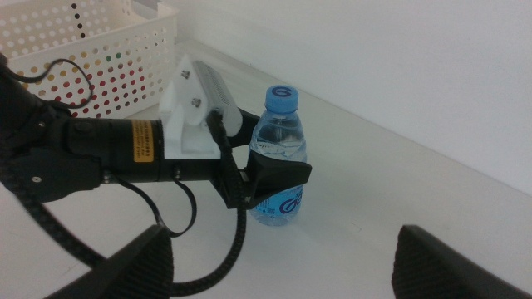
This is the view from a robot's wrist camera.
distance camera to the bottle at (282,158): 14.3 inches.
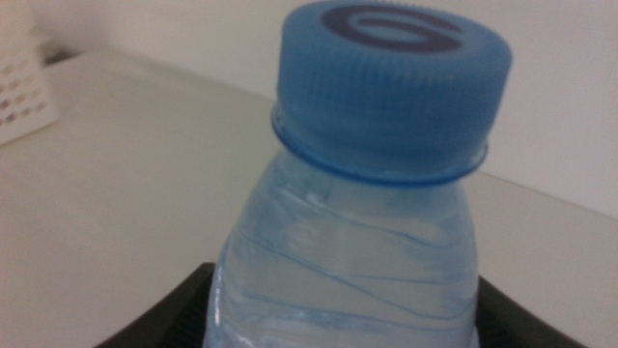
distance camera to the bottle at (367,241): 15.1 inches.
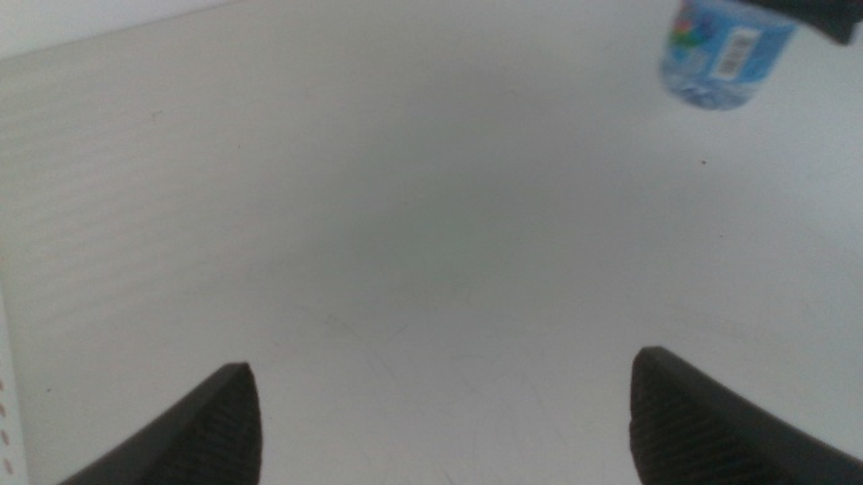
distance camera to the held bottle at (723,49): 14.4 inches.
